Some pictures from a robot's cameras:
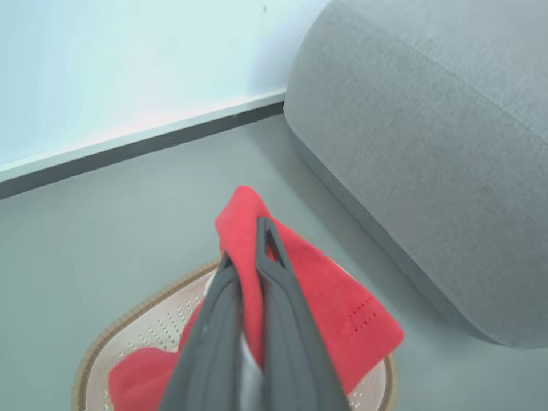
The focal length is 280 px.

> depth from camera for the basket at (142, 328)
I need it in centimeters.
30.0 cm.
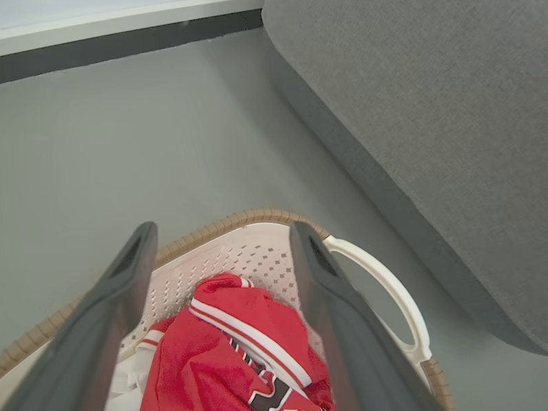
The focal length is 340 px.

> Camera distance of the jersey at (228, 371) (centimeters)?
26.5 cm.
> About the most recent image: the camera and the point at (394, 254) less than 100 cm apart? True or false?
True.
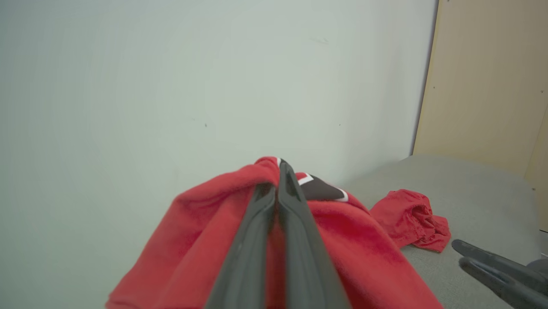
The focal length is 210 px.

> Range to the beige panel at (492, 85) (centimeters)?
103.4 cm.
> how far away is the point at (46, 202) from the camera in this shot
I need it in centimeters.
35.3 cm.
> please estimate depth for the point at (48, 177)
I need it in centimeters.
34.8 cm.
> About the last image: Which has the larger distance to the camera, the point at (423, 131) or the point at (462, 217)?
The point at (423, 131).
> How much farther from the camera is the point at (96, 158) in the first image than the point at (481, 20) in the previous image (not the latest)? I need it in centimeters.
22.0 cm.
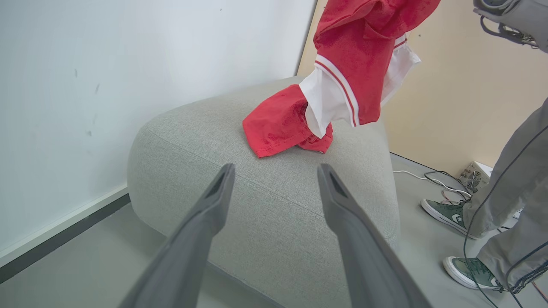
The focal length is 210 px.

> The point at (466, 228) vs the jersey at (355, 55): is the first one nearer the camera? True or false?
False.
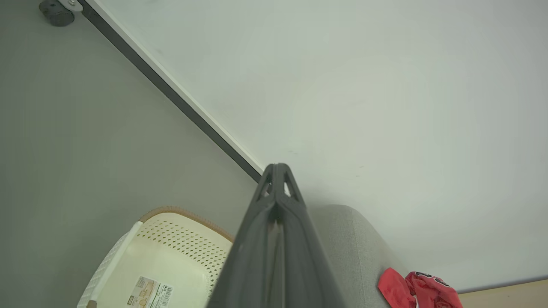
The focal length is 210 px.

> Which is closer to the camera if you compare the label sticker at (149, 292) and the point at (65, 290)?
The point at (65, 290).
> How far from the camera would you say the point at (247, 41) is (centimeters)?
52.8 cm.
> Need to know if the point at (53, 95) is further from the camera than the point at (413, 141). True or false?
False.
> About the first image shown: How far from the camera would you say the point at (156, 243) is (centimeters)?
47.0 cm.
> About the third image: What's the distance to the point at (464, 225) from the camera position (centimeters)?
51.2 cm.
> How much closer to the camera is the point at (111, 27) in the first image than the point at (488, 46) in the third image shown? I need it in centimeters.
63.4 cm.
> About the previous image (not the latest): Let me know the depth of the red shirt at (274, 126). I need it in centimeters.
37.5 cm.
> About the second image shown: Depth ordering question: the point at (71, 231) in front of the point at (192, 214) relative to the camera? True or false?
True.
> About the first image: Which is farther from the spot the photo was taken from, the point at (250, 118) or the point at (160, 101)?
The point at (250, 118).
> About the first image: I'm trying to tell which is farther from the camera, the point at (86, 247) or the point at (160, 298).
The point at (86, 247).
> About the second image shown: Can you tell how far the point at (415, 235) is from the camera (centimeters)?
42.3 cm.
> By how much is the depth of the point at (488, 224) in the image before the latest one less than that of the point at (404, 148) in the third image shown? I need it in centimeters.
60.4 cm.
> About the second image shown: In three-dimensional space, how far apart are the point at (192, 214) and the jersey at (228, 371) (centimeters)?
19.0 cm.
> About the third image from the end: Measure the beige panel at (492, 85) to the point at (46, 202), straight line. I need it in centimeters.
174.7 cm.
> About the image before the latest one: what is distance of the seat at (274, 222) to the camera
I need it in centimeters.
32.9 cm.
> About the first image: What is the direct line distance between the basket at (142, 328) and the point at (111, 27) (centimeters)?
40.2 cm.
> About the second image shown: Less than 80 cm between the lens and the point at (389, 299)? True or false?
True.
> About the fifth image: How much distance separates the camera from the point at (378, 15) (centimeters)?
45.5 cm.
